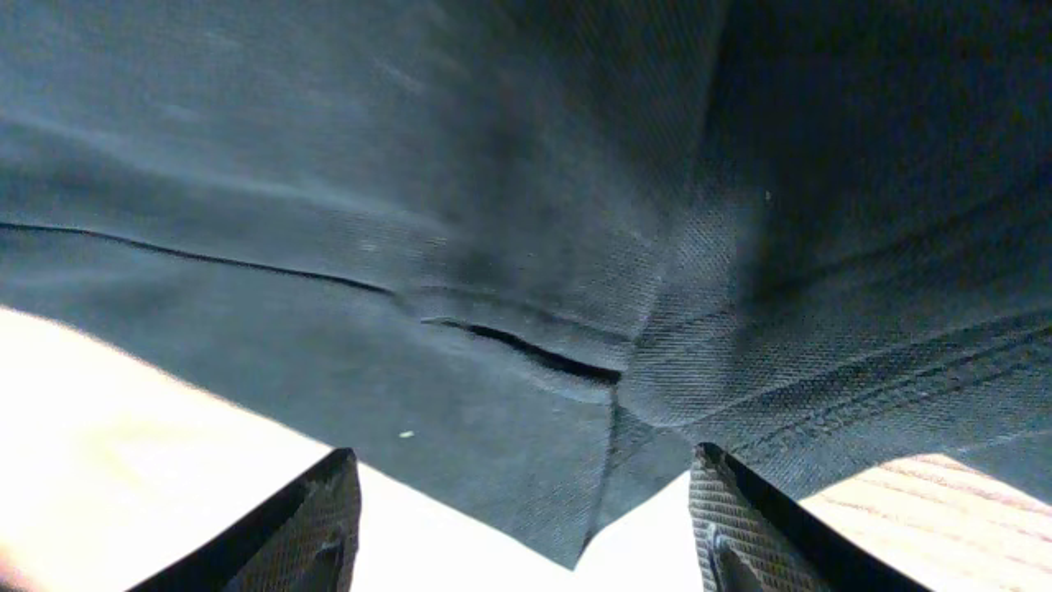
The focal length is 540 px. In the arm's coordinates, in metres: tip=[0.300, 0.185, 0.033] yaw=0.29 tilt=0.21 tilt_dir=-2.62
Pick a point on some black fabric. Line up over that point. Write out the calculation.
Black fabric: pixel (415, 214)
Where the gripper would land: (557, 354)
Gap right in the picture ~ -0.034 m
Gap up in the picture ~ 0.034 m
Picture right, in the arm's axes = (cos(yaw), sin(yaw)) = (cos(0.29), sin(0.29)) = (0.958, 0.286)
Picture up, in the arm's axes = (-sin(yaw), cos(yaw)) = (-0.286, 0.958)
Move = gap right * picture right + gap up * picture up = -0.034 * (0.958, 0.286) + 0.034 * (-0.286, 0.958) = (-0.042, 0.023) m
Target = tip + move = (0.300, 0.185) + (-0.042, 0.023) = (0.258, 0.208) m
Length of the move = sqrt((-0.042)**2 + 0.023**2) = 0.048 m
Lined up to begin with (within 0.02 m)? 0.048 >= 0.02, so no
